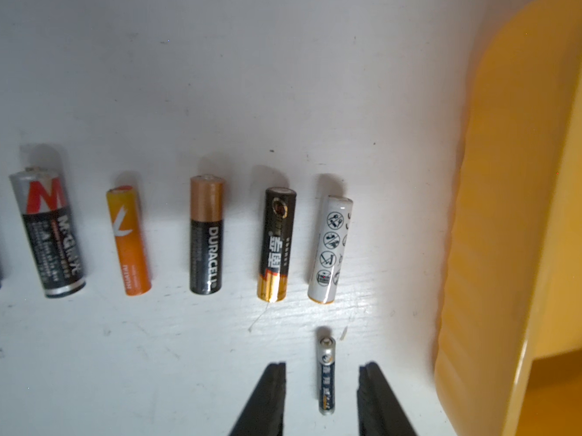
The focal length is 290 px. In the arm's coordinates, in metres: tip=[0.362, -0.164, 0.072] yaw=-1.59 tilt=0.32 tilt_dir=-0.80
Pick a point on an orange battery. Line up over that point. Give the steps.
Orange battery: at (120, 196)
Where the gripper would land: (299, 286)
Offset right in the picture: about -0.071 m
Offset up in the picture: about 0.050 m
Picture right, in the arm's axes = (cos(yaw), sin(yaw)) = (cos(-1.59), sin(-1.59)) = (-0.019, -1.000)
Picture up, in the arm's axes = (-sin(yaw), cos(yaw)) = (1.000, -0.019)
Move = offset right * picture right + offset up * picture up = -0.071 * (-0.019, -1.000) + 0.050 * (1.000, -0.019) = (0.051, 0.070) m
Goal = tip + move = (0.362, -0.164) + (0.051, 0.070) = (0.413, -0.094) m
Length of the move = sqrt(0.051^2 + 0.070^2) = 0.087 m
Lined up already (within 0.02 m)? 0.087 >= 0.02, so no
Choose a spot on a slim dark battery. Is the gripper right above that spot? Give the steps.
Slim dark battery: at (36, 184)
Where the gripper would land: (299, 286)
Offset right in the picture: about -0.097 m
Offset up in the picture: about 0.056 m
Picture right, in the arm's axes = (cos(yaw), sin(yaw)) = (cos(-1.59), sin(-1.59)) = (-0.019, -1.000)
Picture up, in the arm's axes = (-sin(yaw), cos(yaw)) = (1.000, -0.019)
Move = offset right * picture right + offset up * picture up = -0.097 * (-0.019, -1.000) + 0.056 * (1.000, -0.019) = (0.058, 0.096) m
Goal = tip + move = (0.362, -0.164) + (0.058, 0.096) = (0.420, -0.068) m
Length of the move = sqrt(0.058^2 + 0.096^2) = 0.112 m
Lined up (within 0.02 m)? 0.112 >= 0.02, so no
